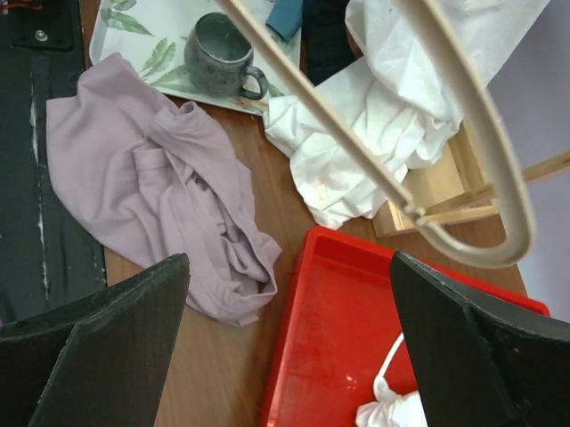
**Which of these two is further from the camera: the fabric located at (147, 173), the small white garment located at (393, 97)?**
The small white garment

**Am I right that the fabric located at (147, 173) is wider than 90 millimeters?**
Yes

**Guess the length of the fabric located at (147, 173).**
35.7 centimeters

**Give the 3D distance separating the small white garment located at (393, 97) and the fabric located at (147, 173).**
35.4 centimeters

